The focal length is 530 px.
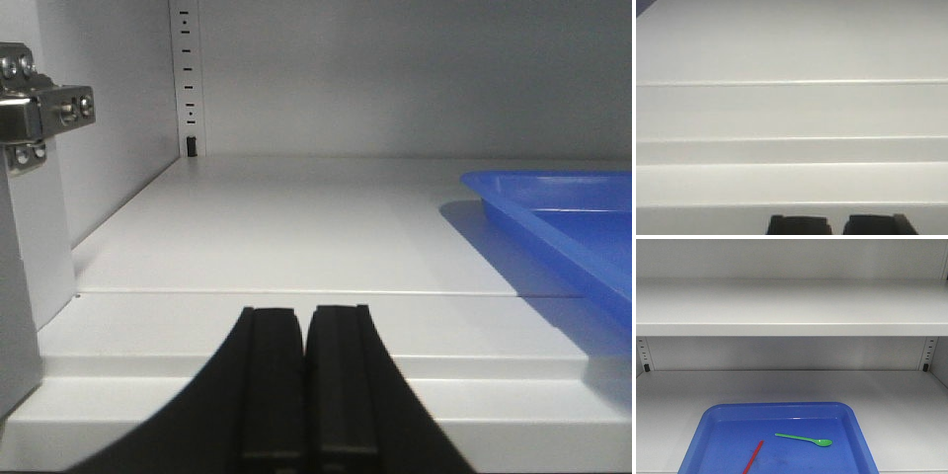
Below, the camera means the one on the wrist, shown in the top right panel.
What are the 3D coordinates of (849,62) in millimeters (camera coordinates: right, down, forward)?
(29, -28, 267)

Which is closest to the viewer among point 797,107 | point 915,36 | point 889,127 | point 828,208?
point 828,208

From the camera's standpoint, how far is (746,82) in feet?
0.803

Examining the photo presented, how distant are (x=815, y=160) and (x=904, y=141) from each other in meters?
0.035

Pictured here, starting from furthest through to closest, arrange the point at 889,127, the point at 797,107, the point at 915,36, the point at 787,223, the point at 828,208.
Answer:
1. the point at 915,36
2. the point at 797,107
3. the point at 889,127
4. the point at 828,208
5. the point at 787,223

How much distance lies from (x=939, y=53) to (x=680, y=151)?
144mm

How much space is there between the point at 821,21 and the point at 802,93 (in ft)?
0.311

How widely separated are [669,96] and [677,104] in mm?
10

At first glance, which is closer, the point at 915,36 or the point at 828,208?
the point at 828,208

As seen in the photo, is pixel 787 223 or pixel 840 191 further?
pixel 840 191

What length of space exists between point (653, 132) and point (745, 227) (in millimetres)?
57

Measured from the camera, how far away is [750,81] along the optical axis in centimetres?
24.5

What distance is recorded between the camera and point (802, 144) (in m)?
0.205

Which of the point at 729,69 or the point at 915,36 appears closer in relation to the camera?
the point at 729,69

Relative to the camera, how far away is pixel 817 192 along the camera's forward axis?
18.8cm

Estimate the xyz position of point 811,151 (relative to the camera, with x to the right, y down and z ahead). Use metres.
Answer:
(0.008, 0.013, 0.204)

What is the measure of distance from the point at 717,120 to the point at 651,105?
35 millimetres

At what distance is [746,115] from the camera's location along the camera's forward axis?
22.4cm

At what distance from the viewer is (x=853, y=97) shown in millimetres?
237

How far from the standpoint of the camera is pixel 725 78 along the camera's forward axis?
0.813 ft

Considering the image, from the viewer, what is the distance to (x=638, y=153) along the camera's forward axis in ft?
0.694

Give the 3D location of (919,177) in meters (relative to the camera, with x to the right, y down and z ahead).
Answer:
(0.047, 0.022, 0.190)

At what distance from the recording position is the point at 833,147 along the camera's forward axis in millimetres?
202
